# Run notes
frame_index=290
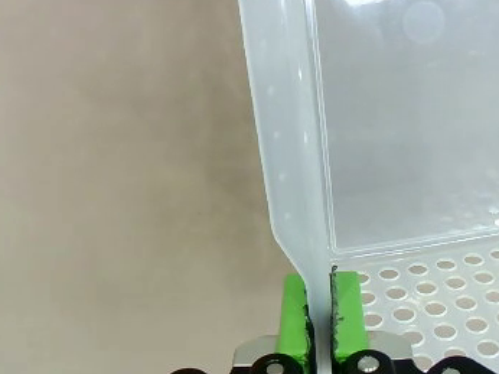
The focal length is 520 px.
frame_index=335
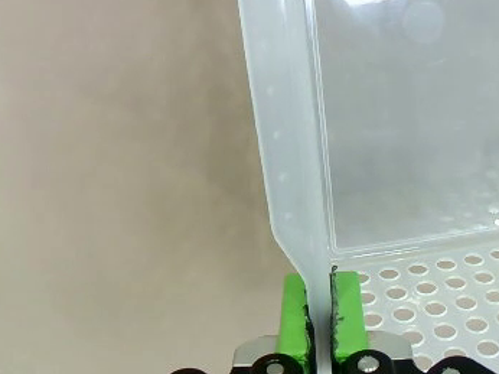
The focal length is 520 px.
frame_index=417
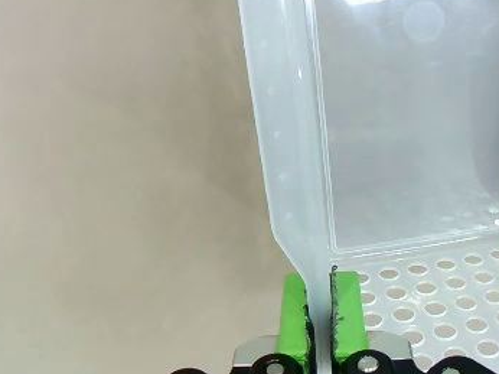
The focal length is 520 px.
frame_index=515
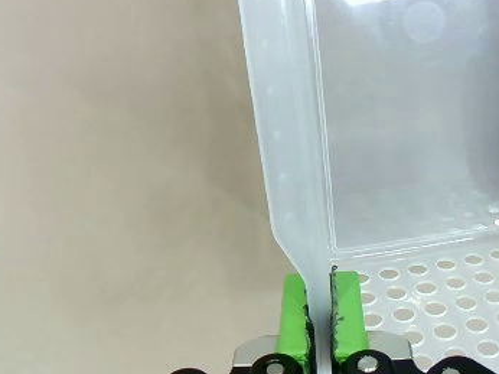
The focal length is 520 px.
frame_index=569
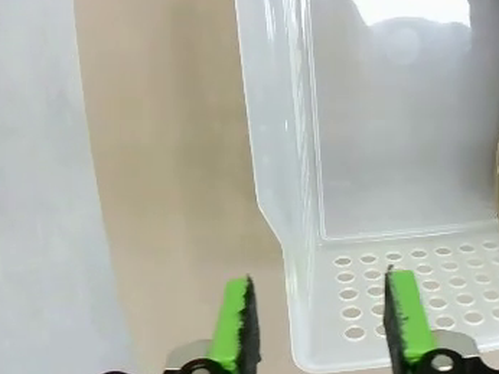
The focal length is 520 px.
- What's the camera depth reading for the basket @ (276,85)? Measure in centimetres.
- 14.8 centimeters
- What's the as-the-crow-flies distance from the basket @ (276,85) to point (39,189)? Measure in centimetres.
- 116.0 centimeters
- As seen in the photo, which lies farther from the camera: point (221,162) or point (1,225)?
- point (1,225)
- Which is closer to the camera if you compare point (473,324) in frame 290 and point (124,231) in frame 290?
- point (473,324) in frame 290
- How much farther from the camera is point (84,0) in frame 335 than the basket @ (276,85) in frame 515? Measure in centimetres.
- 6.5 centimeters
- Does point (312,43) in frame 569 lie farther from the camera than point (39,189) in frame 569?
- no
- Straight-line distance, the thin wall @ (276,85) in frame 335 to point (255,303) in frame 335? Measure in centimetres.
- 13.3 centimeters
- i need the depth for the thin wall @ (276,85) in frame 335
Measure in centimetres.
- 10.7 centimeters
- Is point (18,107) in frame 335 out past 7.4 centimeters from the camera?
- yes
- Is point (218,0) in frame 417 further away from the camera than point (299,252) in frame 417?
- yes
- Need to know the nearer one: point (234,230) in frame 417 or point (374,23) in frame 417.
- point (374,23) in frame 417
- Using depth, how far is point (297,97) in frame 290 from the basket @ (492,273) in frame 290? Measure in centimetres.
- 12.5 centimeters
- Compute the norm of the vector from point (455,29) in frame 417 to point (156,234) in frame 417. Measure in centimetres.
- 13.7 centimeters
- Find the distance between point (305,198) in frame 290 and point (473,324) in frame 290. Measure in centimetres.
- 9.1 centimeters
